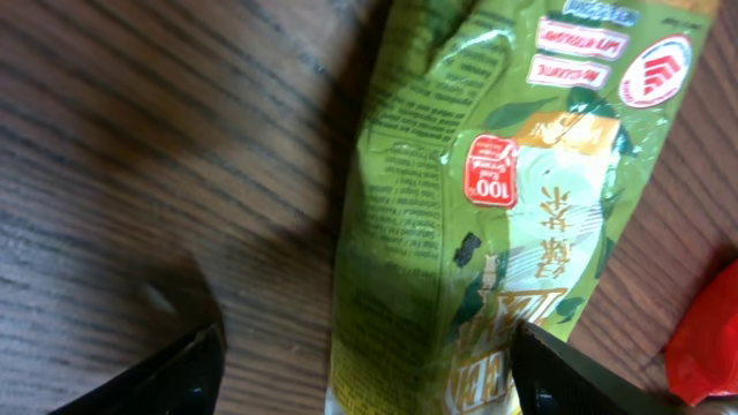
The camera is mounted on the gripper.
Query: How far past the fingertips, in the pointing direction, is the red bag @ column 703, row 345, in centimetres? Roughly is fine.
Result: 8
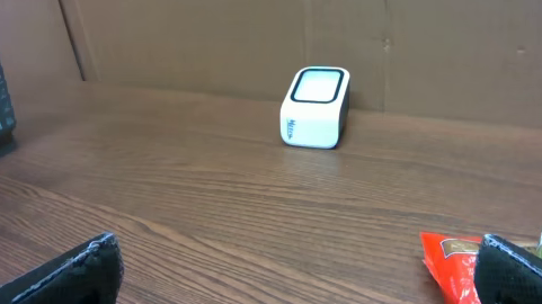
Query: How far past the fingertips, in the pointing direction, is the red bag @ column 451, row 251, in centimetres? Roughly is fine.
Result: 15
